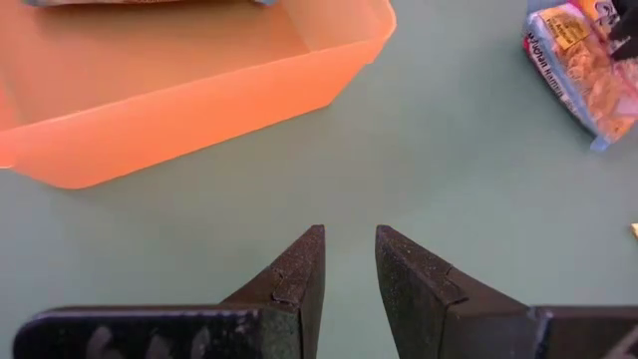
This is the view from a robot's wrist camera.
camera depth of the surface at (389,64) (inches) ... 9.7
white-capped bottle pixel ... white-capped bottle not found
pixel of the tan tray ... (199,90)
